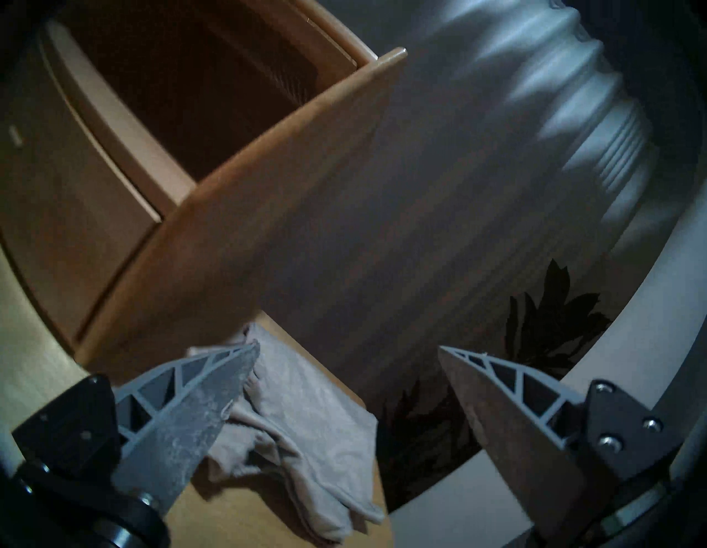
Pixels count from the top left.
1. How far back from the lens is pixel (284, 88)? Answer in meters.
The camera is 0.373 m from pixel (284, 88).
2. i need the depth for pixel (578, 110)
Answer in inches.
Depth: 42.5 in.
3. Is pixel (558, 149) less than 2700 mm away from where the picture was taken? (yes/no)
yes
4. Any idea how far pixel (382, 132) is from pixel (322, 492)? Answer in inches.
43.0 in or so.
